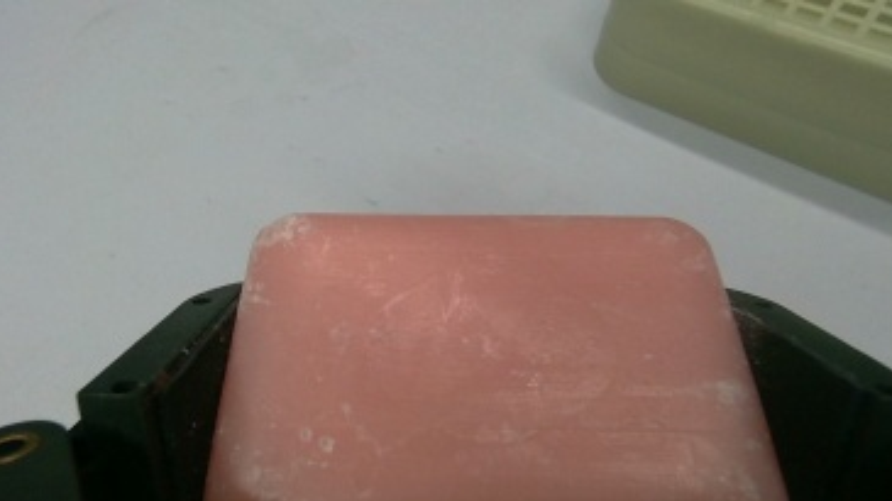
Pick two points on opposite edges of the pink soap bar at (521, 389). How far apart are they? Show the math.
Real size ~ 7.2 cm
Opposite edges: (226, 389), (753, 389)
Size in the image = 753 - 226 = 527 px
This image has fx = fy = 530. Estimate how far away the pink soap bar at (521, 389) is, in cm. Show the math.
Distance = focal length * real size / size in the image = 530 * 7.2 / 527 = 7.2 cm
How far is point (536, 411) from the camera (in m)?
0.07
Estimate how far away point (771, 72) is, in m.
0.14
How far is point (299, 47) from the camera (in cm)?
19.2
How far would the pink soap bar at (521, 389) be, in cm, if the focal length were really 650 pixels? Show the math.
Distance = focal length * real size / size in the image = 650 * 7.2 / 527 = 8.9 cm
